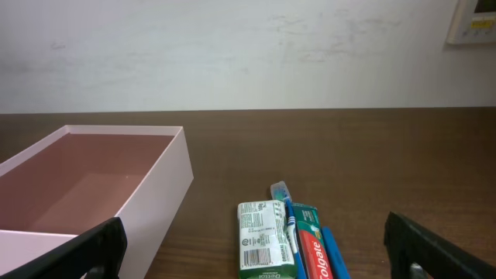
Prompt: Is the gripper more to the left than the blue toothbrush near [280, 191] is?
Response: yes

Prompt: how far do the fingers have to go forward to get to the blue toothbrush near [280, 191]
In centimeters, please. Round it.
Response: 21 cm

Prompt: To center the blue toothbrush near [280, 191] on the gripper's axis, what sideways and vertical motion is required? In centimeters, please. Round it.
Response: right by 5 cm / down by 14 cm

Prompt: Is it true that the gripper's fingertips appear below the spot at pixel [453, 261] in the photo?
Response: no

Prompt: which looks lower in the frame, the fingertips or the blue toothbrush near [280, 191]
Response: the fingertips

